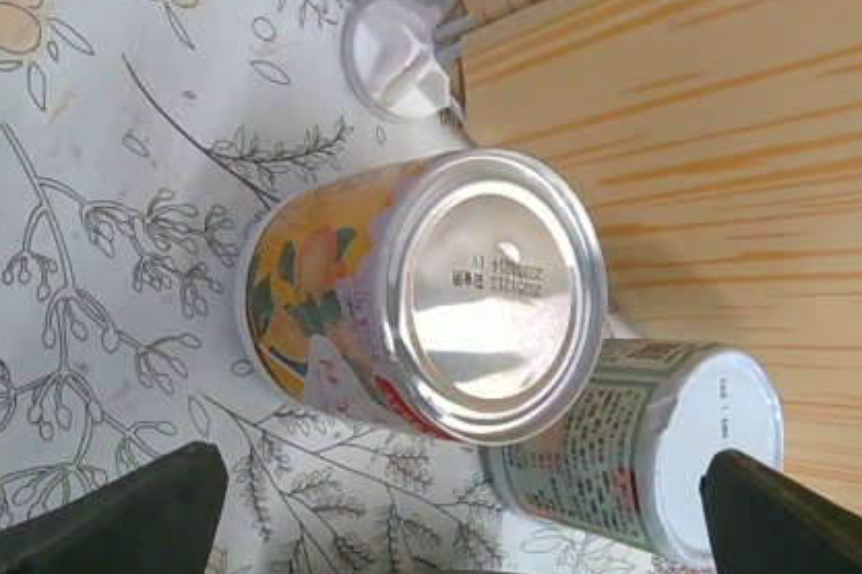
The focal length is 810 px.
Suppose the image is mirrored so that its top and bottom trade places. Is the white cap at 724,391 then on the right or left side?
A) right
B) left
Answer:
A) right
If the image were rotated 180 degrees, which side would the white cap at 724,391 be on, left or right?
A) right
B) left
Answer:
B) left
